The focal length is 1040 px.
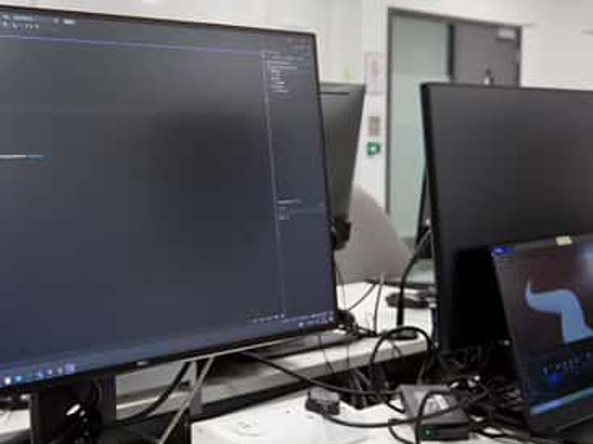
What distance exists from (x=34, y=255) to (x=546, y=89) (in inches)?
38.9

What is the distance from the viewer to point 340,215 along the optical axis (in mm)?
2293

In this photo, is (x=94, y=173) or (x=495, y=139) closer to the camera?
(x=94, y=173)

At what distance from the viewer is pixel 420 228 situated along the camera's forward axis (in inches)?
89.6

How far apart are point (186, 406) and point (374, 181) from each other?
6.18 metres

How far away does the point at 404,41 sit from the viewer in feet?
25.9

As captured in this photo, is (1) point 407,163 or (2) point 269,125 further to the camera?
(1) point 407,163

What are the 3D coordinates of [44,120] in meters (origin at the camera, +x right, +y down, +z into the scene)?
(-0.25, -0.10, 1.05)

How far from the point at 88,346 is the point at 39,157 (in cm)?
20

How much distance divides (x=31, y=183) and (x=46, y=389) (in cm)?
21

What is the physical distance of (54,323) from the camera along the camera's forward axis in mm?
1049

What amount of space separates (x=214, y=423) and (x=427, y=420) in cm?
32

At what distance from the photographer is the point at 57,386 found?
3.51 feet

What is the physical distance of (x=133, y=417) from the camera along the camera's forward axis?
1321mm

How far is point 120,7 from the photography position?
5.98 metres

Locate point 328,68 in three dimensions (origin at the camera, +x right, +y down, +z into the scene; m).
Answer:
(0.22, -1.03, 7.10)

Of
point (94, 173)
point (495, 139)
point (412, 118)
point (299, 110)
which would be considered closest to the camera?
point (94, 173)

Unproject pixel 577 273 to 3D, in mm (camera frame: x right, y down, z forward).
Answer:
(432, 79, 1568)

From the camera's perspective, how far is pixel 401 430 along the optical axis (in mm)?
1530

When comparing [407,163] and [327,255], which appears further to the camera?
[407,163]

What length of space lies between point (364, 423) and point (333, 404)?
55mm

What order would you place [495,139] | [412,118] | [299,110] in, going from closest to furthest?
[299,110] < [495,139] < [412,118]

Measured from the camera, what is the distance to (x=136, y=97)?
1.12 meters
